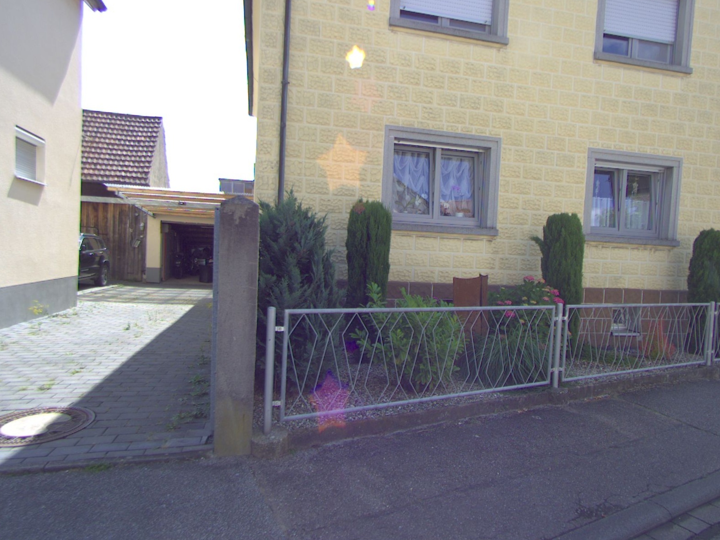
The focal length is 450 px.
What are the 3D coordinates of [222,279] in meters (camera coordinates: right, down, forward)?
(-0.92, 0.06, 2.98)

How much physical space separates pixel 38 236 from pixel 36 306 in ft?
4.17

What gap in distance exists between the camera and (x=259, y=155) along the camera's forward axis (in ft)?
20.4

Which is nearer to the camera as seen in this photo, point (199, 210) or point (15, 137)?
point (15, 137)

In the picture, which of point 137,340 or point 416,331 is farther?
point 137,340

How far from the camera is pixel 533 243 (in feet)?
24.1

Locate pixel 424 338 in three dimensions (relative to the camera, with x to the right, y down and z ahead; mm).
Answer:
(641, 652, 4433)

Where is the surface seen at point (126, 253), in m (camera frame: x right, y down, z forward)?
(-9.96, -0.67, 19.00)

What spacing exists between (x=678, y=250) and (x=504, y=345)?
16.6 feet

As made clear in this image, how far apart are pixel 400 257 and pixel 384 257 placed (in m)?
1.12

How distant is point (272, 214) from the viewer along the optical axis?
4.39 meters

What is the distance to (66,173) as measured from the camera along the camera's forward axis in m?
9.52

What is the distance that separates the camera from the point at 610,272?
7758mm

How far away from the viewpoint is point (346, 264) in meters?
5.72

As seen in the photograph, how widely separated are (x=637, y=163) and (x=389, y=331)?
20.9 feet

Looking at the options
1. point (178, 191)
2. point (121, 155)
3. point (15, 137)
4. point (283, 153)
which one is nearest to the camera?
point (283, 153)

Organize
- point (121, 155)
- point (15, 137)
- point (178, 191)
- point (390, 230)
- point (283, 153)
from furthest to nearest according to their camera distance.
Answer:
point (121, 155)
point (178, 191)
point (15, 137)
point (390, 230)
point (283, 153)

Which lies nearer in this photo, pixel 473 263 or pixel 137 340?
pixel 137 340

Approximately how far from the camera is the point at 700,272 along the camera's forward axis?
24.1ft

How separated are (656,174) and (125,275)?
18659 mm

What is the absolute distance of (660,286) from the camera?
796 centimetres

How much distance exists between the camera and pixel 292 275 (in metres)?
3.82

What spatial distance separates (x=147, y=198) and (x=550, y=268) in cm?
1267
